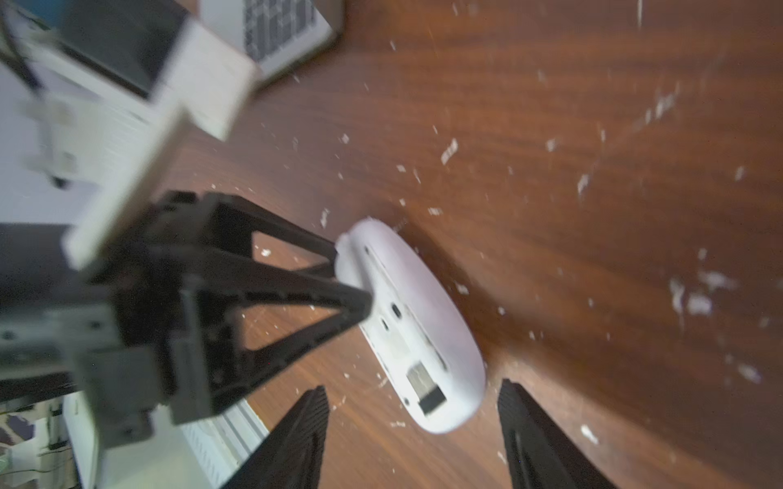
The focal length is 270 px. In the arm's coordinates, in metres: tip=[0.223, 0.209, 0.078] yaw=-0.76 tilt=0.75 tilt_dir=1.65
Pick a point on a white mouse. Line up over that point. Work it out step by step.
White mouse: at (417, 333)
Spot straight below the gripper: (450, 366)
Error right in the picture: about -0.017 m
Error up in the picture: about 0.011 m
Picture right, in the arm's axes = (cos(yaw), sin(yaw)) = (cos(-0.76), sin(-0.76)) = (0.725, -0.689)
Picture up, in the arm's axes = (-sin(yaw), cos(yaw)) = (0.689, 0.725)
Move = error right * picture right + error up * picture up = -0.017 * (0.725, -0.689) + 0.011 * (0.689, 0.725) = (-0.005, 0.020) m
Target = tip + move = (0.223, 0.209) + (-0.005, 0.020) = (0.218, 0.229) m
Distance to move = sqrt((-0.005)^2 + 0.020^2) = 0.021 m
Lined up before moving (within 0.02 m)? 0.021 >= 0.02, so no
